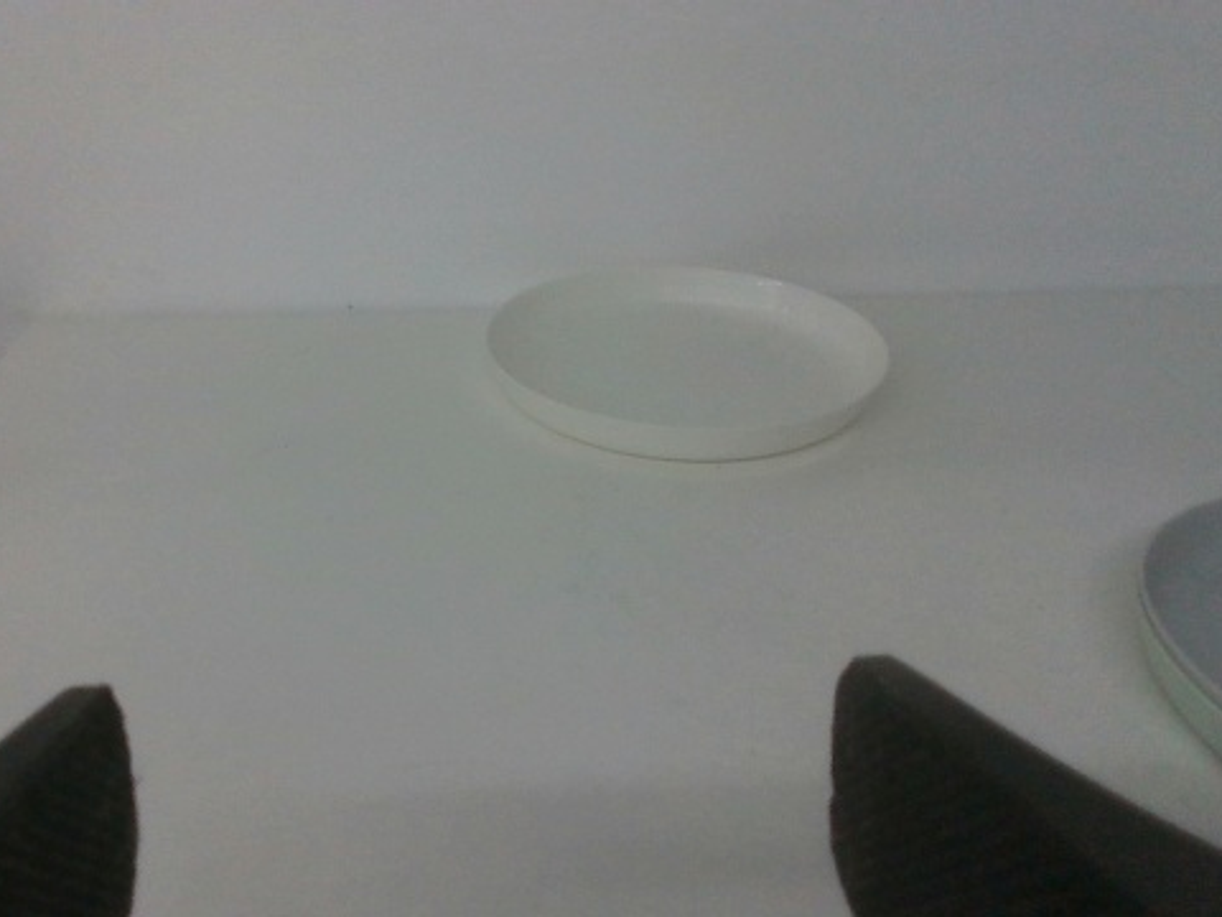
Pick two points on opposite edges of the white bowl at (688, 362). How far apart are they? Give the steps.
Actual size ≈ 18.0 cm
Edges: (495, 365), (889, 365)
Apparent size = 889 - 495 = 394 px
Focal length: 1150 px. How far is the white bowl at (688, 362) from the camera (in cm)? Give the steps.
Depth = focal length · actual size / apparent size = 1150 · 18.0 / 394 = 52.5 cm
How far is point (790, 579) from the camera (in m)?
0.413
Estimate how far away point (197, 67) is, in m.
0.575
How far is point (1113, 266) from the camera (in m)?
0.634
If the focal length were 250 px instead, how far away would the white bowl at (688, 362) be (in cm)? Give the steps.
Depth = focal length · actual size / apparent size = 250 · 18.0 / 394 = 11.4 cm
